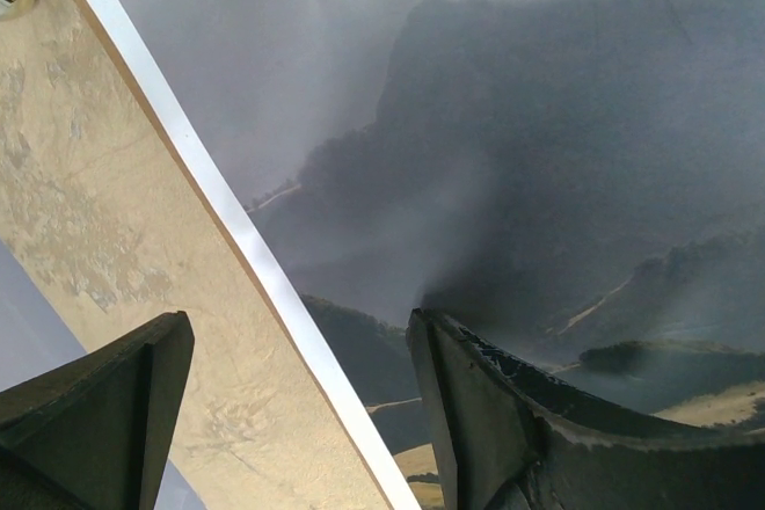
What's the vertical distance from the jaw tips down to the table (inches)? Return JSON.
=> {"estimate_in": 0.9}
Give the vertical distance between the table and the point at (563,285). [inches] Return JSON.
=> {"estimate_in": 0.0}
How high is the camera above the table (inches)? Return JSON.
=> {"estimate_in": 4.7}
